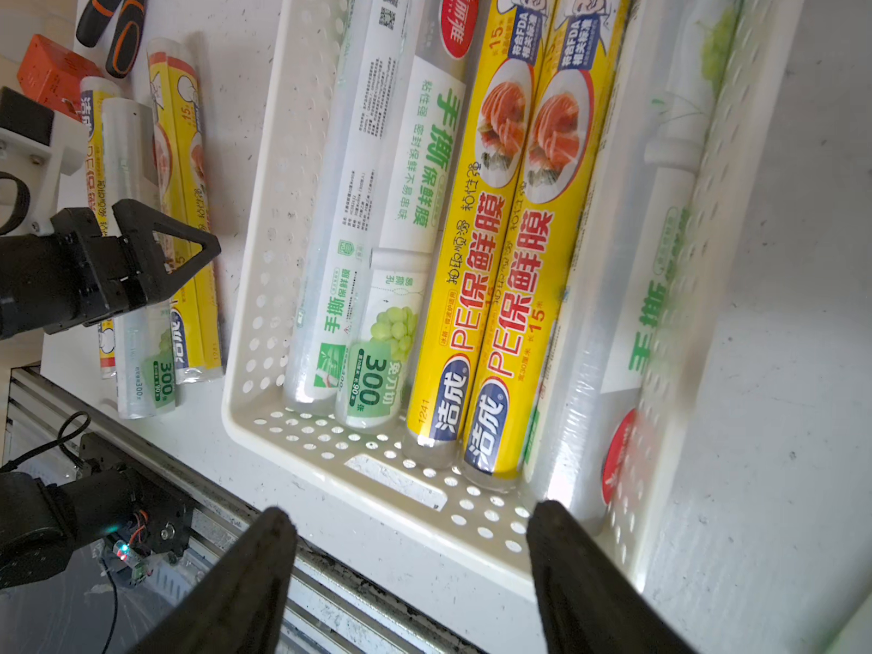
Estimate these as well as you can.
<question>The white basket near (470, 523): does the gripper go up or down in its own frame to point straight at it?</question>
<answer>down</answer>
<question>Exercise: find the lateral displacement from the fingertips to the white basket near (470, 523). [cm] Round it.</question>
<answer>right by 4 centimeters</answer>
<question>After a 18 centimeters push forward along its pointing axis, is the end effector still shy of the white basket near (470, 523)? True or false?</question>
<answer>false</answer>
